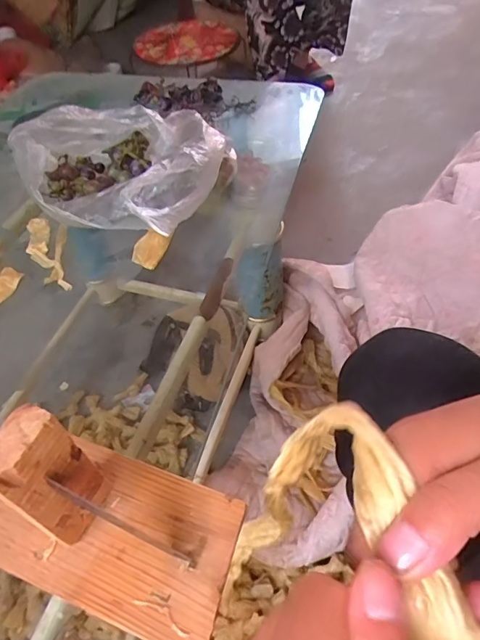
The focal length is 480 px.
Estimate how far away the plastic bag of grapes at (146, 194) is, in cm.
51.3
